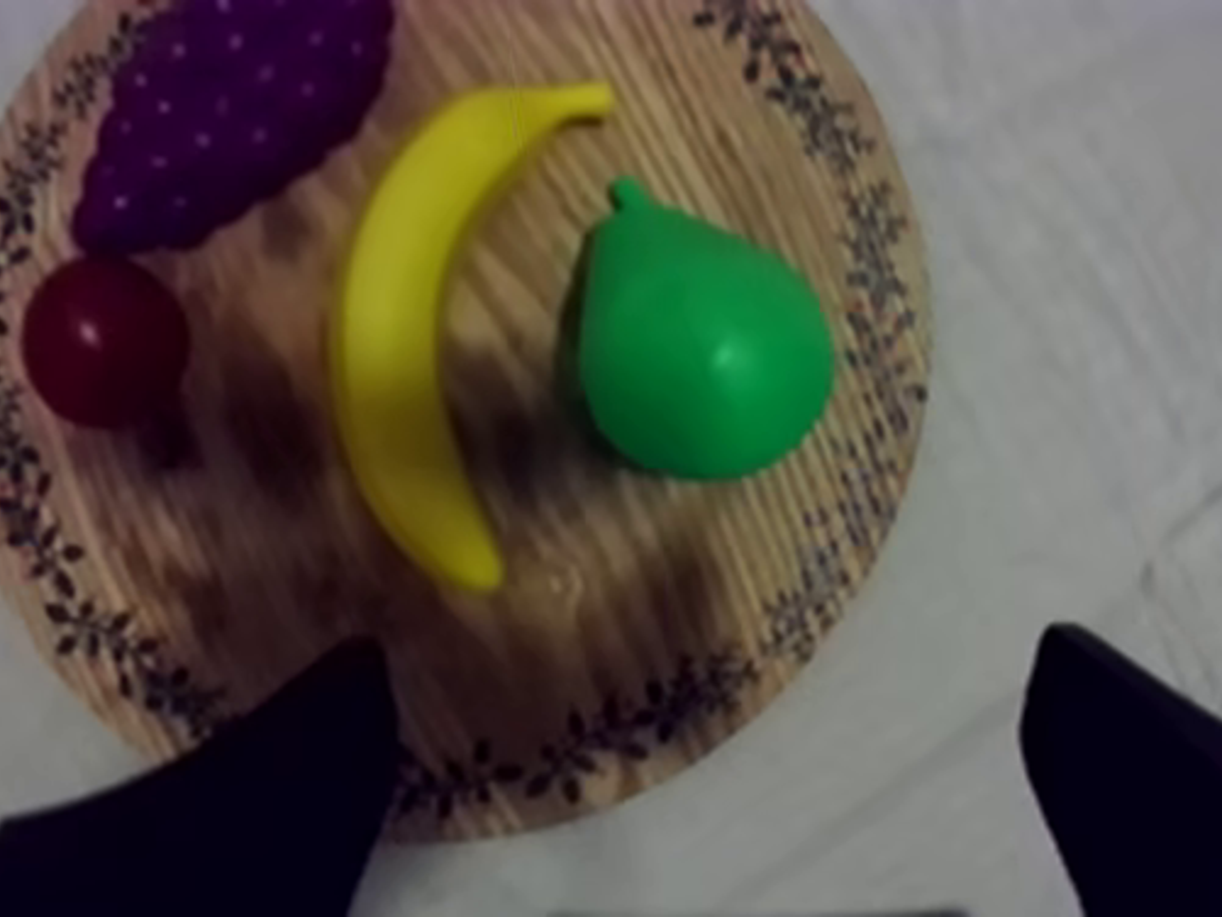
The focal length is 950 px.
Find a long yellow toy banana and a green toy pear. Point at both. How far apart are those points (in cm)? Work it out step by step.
Long yellow toy banana: pixel (410, 367), depth ~ 24.4 cm
Green toy pear: pixel (701, 354), depth ~ 23.8 cm
Difference in the image plane ~ 7.8 cm
Depth difference = 24.4 - 23.8 = 0.6 cm
Straight-line distance = sqrt(difference in the image plane**2 + depth difference**2) = sqrt(7.8**2 + 0.6**2) = 7.8 cm
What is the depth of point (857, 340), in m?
0.298
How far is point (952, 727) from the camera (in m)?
0.321
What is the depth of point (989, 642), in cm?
32.4
